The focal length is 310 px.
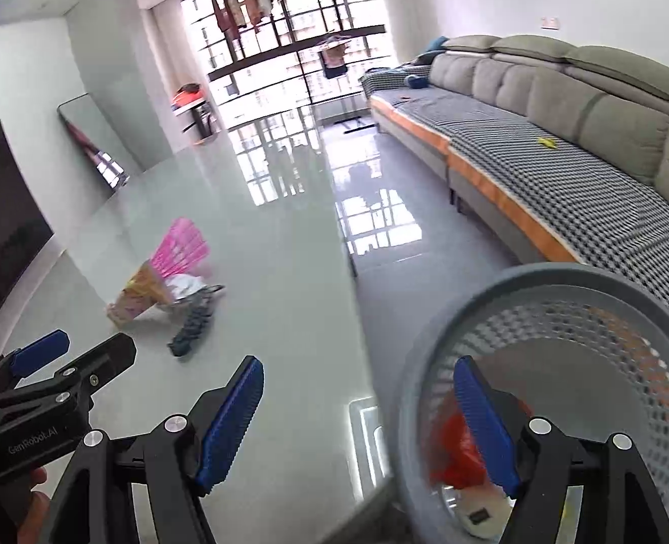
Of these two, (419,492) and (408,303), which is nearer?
(419,492)

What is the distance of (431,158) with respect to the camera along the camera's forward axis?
1.535m

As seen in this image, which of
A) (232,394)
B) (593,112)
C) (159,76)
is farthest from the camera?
(159,76)

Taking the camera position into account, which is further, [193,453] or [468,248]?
[468,248]

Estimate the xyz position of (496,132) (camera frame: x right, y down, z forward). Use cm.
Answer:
(69.2, -62.1, 112.6)

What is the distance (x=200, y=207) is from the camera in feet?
1.491

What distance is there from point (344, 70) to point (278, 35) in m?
1.032

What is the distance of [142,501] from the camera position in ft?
0.431

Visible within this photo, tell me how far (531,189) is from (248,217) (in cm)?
79.9

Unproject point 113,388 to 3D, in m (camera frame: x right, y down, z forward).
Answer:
(-0.202, 0.100, 0.214)

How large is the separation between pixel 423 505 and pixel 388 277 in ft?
3.975

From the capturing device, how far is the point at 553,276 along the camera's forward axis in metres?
0.210

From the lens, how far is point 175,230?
0.271 meters

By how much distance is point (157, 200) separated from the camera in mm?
588

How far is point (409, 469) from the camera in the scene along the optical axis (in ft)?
0.458

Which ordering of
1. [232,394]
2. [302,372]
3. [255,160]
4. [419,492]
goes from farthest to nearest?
[255,160] → [302,372] → [419,492] → [232,394]

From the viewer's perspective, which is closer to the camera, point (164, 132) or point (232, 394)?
point (232, 394)

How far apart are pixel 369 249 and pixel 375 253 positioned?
47 millimetres

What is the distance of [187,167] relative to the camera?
739 mm

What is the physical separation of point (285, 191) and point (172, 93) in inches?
141.39

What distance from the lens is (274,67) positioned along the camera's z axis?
125.86 inches

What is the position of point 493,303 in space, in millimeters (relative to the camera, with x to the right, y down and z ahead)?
(125, 24, 223)

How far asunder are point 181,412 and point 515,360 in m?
0.299
